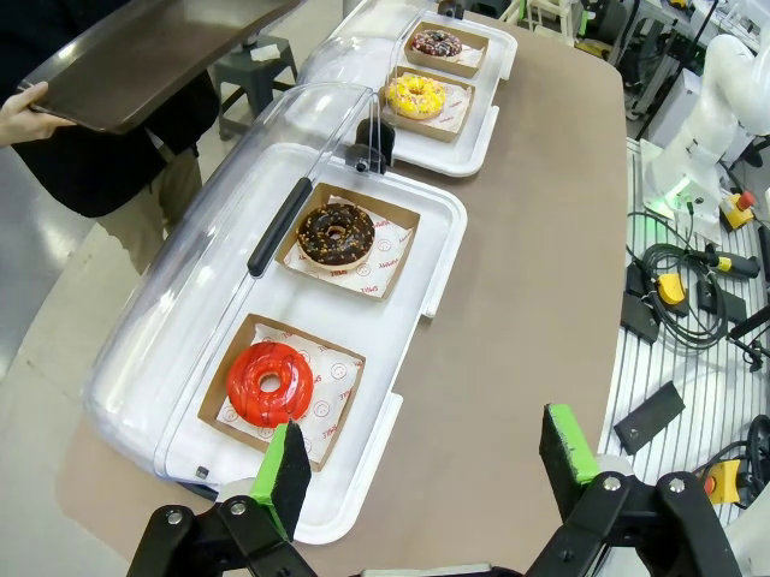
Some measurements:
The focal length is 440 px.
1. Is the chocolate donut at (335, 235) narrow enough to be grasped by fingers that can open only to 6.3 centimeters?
No
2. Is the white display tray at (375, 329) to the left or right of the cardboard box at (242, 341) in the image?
Right
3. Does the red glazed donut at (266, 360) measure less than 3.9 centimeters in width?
No
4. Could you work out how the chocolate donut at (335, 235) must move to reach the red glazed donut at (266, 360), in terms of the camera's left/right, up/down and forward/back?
6.5 centimeters left, then 14.0 centimeters down, then 7.8 centimeters back
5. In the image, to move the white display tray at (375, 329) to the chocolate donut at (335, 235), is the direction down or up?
Up
